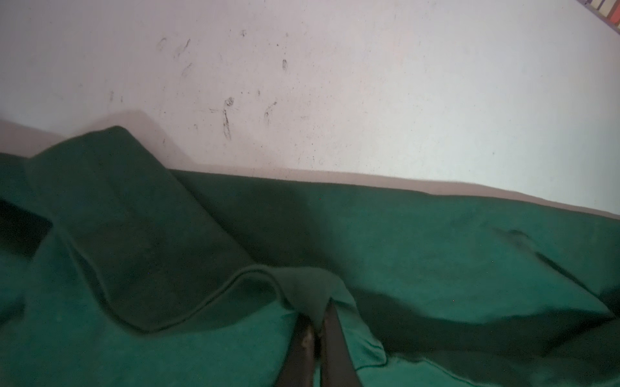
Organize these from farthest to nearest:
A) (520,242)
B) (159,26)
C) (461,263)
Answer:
(520,242)
(461,263)
(159,26)

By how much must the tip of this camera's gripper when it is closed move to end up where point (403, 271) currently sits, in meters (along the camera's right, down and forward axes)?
(0.066, 0.003, 0.059)

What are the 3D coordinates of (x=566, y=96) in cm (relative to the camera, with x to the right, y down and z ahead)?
(26.1, -9.0, 22.1)

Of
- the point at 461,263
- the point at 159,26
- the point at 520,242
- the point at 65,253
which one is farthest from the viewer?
the point at 520,242

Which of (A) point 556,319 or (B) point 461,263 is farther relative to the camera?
(A) point 556,319

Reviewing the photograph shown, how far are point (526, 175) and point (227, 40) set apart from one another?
0.278 meters

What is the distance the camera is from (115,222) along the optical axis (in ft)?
0.329

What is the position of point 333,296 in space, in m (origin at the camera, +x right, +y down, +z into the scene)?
(0.013, 0.059, 0.128)

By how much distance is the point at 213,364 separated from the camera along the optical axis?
0.398 ft

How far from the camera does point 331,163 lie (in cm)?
15.3

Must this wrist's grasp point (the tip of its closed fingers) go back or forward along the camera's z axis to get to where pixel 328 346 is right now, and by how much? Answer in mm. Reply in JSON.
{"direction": "back", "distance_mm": 27}

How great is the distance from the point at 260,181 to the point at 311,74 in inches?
3.04

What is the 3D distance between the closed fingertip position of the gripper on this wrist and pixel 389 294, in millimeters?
80

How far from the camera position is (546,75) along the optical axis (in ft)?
0.695

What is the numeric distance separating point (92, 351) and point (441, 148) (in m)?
0.246

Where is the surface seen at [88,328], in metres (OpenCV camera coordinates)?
(-0.104, 0.060, 0.101)

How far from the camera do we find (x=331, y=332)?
73 millimetres

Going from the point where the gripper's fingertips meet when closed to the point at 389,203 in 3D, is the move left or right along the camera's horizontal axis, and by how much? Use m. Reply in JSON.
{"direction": "right", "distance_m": 0.056}

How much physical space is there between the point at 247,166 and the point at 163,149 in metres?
0.047

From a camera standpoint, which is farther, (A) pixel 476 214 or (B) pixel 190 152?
(A) pixel 476 214

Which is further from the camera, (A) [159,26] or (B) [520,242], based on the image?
(B) [520,242]

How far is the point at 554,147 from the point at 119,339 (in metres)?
0.371

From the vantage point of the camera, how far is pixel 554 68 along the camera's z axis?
21.4 cm

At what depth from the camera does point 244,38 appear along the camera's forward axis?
13.5 centimetres

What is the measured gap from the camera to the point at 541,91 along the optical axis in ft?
0.690

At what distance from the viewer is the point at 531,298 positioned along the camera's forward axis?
19.4 centimetres

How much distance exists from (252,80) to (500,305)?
0.834 ft
